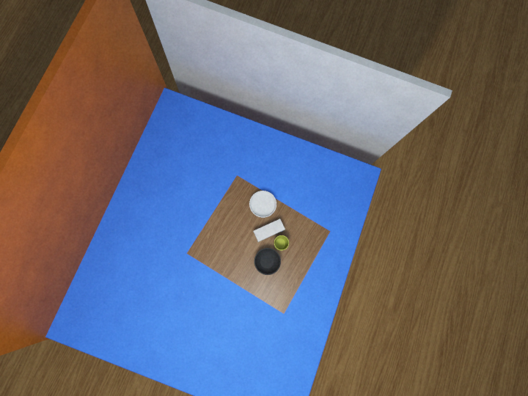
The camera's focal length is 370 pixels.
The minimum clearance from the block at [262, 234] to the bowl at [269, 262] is 26 mm.
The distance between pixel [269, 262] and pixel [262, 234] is 91 mm.
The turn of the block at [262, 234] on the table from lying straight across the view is 25 degrees.
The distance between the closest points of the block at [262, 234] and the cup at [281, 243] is 12 mm.
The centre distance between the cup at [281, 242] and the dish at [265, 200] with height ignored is 137 mm.
